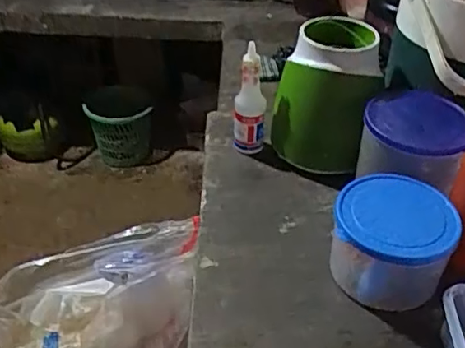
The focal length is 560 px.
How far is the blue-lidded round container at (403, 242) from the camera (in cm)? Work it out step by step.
Edge pixels: (395, 174), (395, 311)
Physical size ≈ 16.0 cm
Size in pixels = 311 - 174 = 137 px
Distance from the camera = focal length × physical size / size in pixels = 560 × 16.0 / 137 = 65.4 cm
